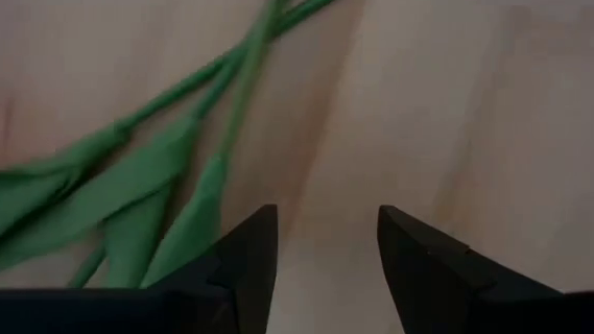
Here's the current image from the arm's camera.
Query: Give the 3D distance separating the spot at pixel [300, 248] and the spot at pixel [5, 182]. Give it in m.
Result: 0.104 m
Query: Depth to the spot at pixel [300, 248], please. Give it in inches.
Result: 4.8 in
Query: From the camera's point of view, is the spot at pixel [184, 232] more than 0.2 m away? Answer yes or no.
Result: no
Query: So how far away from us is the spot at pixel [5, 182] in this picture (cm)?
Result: 11.6 cm
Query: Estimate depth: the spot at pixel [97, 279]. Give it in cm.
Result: 12.2 cm
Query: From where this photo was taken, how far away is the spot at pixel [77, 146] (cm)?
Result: 11.7 cm
